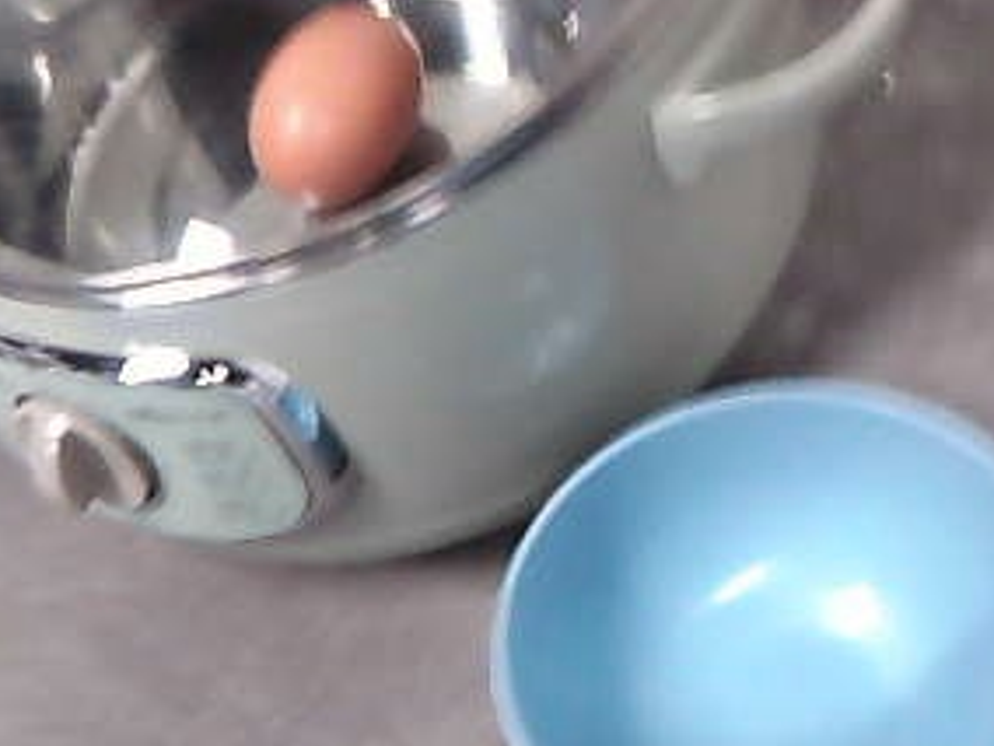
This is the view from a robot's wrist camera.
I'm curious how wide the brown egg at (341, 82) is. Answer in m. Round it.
0.04 m.
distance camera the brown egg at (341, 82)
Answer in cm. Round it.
42 cm.
